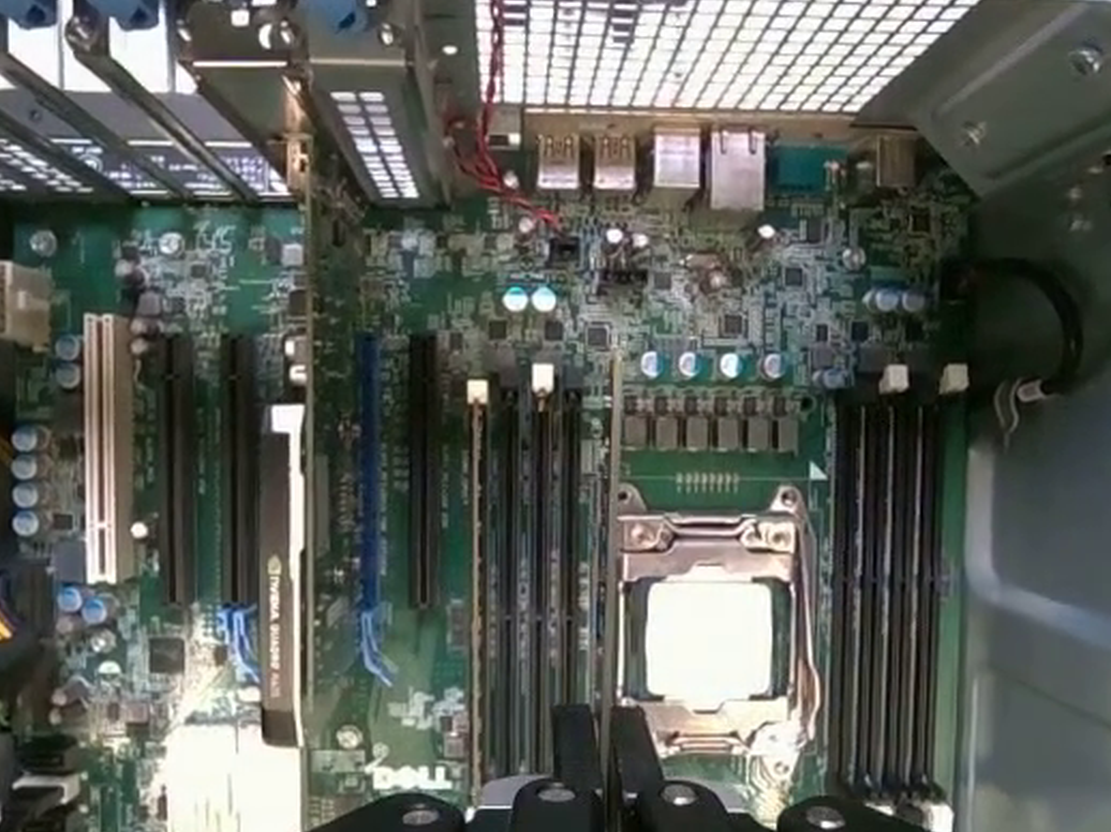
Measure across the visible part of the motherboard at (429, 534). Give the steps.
Actual span ≈ 30.6 cm
Endpoints: (50, 568), (956, 489)
Apparent span = √((956 - 50)² + (568 - 489)²) = 909 px
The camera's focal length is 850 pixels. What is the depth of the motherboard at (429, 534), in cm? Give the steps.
Depth = focal length · actual span / apparent span = 850 · 30.6 / 909 = 28.6 cm
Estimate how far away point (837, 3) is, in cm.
17.9
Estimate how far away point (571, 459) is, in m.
0.282
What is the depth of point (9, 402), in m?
0.275
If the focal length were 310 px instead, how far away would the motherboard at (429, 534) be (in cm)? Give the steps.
Depth = focal length · actual span / apparent span = 310 · 30.6 / 909 = 10.4 cm
